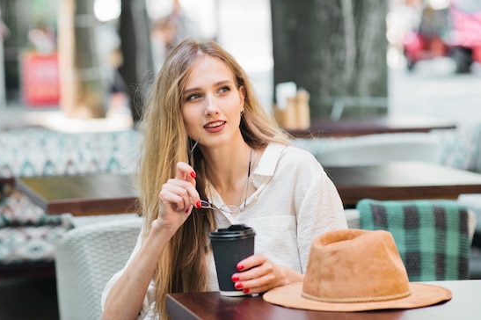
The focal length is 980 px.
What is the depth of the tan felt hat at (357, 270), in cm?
207.0
